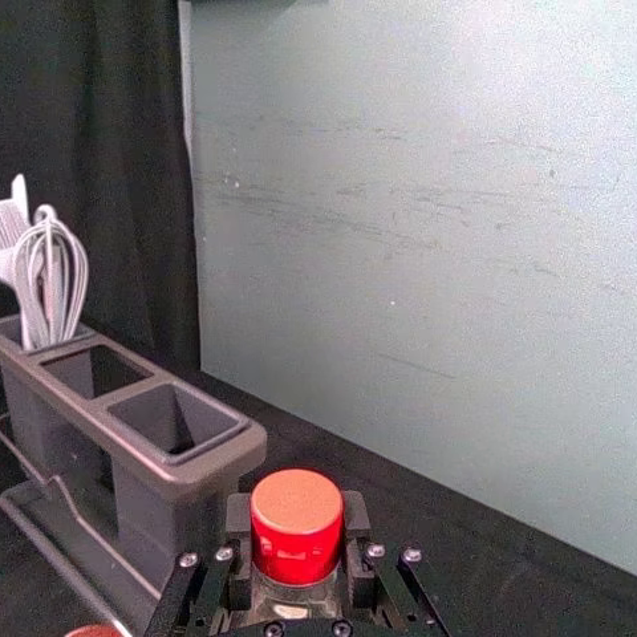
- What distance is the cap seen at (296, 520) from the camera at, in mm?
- ~137 millimetres
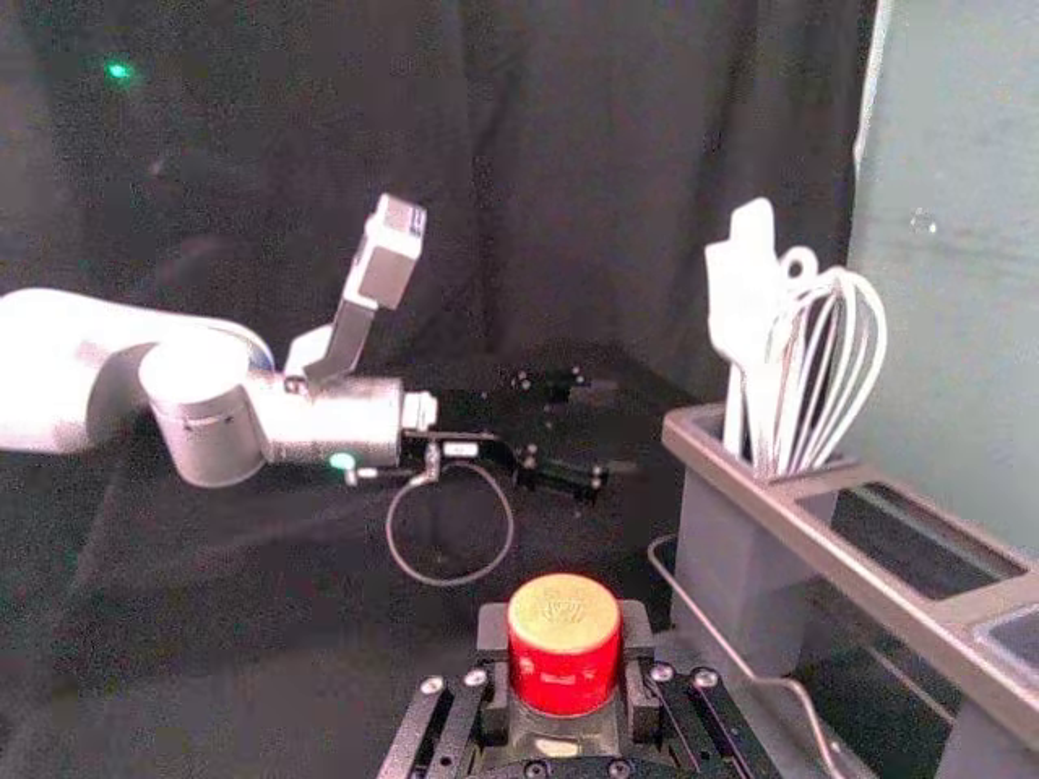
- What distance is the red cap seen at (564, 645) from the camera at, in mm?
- ~134 millimetres
